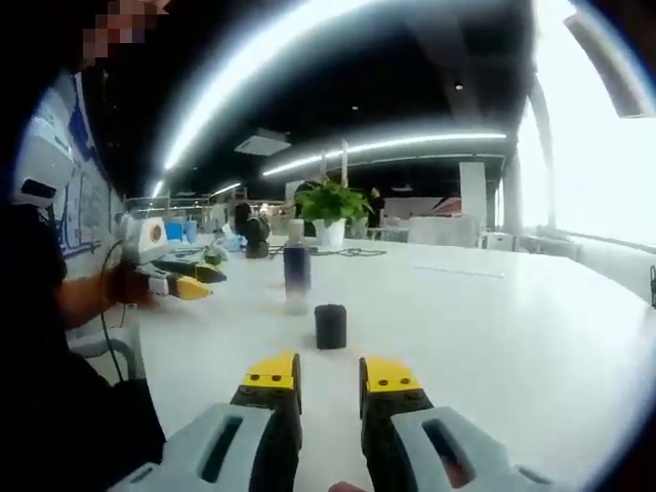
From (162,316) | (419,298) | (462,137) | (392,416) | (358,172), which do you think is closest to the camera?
(392,416)

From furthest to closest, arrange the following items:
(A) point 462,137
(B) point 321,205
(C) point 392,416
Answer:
(A) point 462,137, (B) point 321,205, (C) point 392,416

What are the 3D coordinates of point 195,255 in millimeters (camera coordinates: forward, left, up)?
(742, 579, -16)

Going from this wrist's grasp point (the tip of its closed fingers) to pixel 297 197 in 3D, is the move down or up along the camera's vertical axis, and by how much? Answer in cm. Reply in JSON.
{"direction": "up", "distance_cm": 31.7}

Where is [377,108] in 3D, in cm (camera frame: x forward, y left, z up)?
(287.9, -63.6, 230.4)

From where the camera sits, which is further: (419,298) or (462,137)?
(462,137)

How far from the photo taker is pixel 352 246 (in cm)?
100.6

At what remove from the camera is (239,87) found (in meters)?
2.08

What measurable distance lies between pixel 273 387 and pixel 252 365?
0.12m

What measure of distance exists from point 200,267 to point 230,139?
14.401 ft

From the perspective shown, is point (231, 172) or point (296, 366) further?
point (231, 172)

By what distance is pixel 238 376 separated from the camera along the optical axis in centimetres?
13.9

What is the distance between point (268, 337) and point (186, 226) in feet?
4.80

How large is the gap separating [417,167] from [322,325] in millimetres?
6202

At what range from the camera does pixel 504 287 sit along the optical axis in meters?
0.34

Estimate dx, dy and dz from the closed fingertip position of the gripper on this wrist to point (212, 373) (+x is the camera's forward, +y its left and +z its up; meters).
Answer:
(0.008, 0.114, -0.045)

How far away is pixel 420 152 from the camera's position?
14.903 ft

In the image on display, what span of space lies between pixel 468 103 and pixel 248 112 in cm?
349.2

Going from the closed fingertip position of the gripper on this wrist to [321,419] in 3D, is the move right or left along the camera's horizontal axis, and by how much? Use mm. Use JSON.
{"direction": "left", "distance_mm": 22}

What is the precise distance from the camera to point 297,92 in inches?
95.86

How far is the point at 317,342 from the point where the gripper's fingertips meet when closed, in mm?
81

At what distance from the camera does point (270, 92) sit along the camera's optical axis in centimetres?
234.4

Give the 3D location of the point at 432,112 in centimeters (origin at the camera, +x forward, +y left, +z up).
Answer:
(280.5, -156.2, 232.2)

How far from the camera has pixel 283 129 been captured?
11.474ft

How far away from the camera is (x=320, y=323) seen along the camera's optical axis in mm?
190

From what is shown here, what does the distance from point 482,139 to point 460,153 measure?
0.79 meters

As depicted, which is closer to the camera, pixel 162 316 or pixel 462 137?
pixel 162 316
